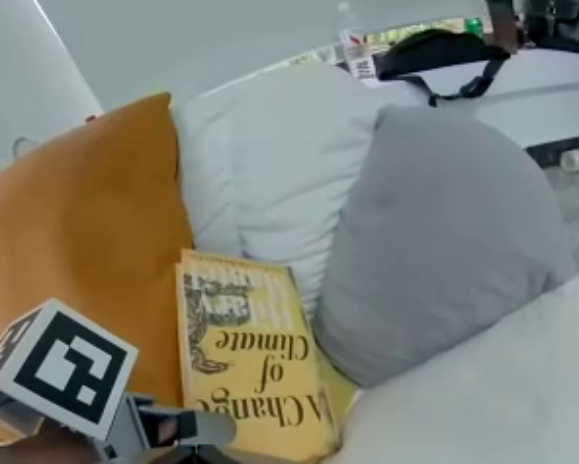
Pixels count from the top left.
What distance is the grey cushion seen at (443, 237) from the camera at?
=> 0.274 m
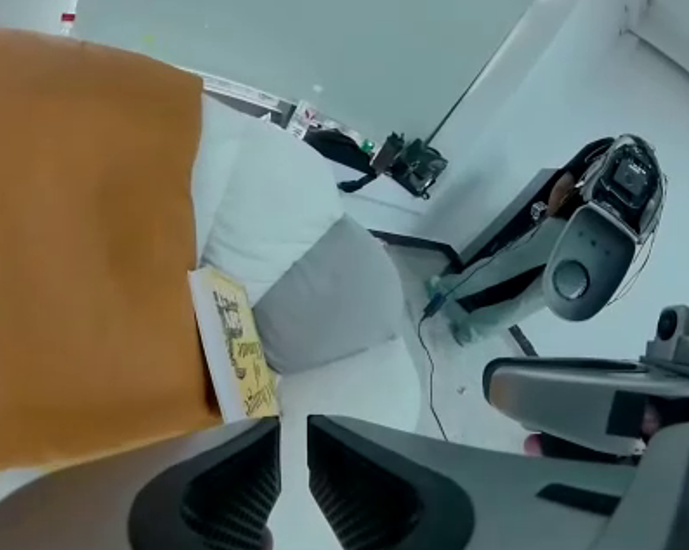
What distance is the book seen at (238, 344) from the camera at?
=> 0.325 m
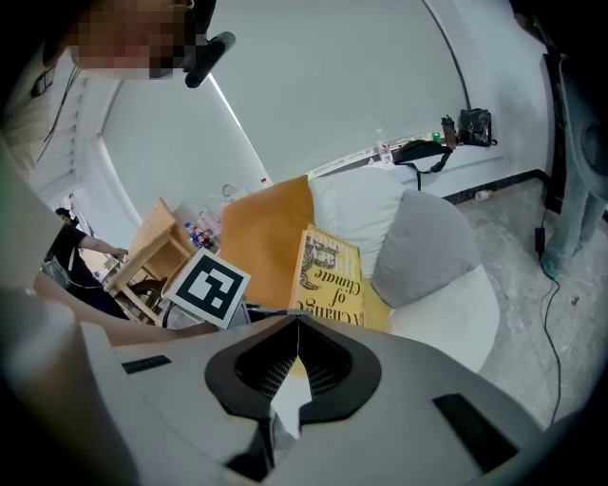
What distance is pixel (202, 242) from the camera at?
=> 0.764 m
